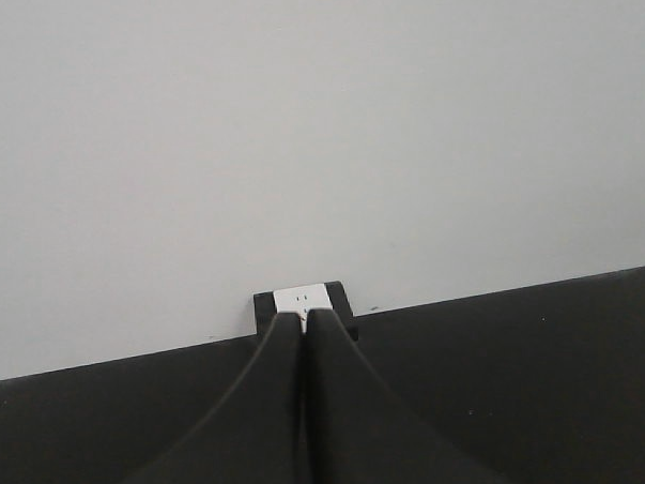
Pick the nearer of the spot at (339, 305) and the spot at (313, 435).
The spot at (313, 435) is nearer.
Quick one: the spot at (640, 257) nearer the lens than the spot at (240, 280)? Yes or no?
No
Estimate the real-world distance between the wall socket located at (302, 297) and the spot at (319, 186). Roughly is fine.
~177 millimeters
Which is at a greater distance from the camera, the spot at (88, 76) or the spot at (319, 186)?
That's the spot at (319, 186).
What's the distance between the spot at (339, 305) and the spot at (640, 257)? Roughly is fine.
About 611 millimeters apart.
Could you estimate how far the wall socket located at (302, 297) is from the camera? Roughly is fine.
That's 842 millimeters.
